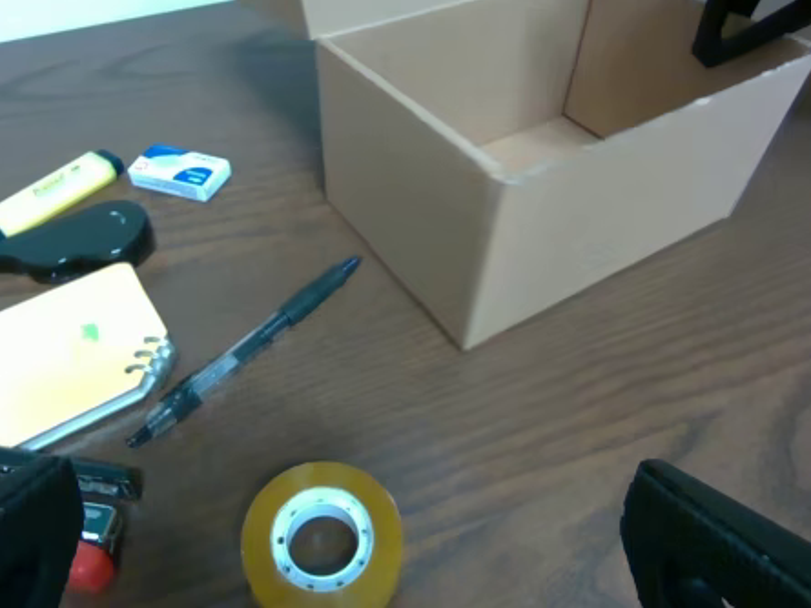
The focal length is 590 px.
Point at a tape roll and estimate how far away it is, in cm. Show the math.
Position in the image: (319, 490)
Edge pixels: (243, 535), (401, 535)
Size in the image = 401 - 243 = 158 px
Actual size: about 5.4 cm
Depth = focal length * actual size / size in the image = 590 * 5.4 / 158 = 20.2 cm
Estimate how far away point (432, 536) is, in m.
0.219
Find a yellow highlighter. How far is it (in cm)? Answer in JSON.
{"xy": [11, 215], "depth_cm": 33.1}
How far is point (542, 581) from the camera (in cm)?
20.7
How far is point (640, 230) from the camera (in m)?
0.287
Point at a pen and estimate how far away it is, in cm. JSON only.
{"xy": [190, 392], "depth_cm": 25.7}
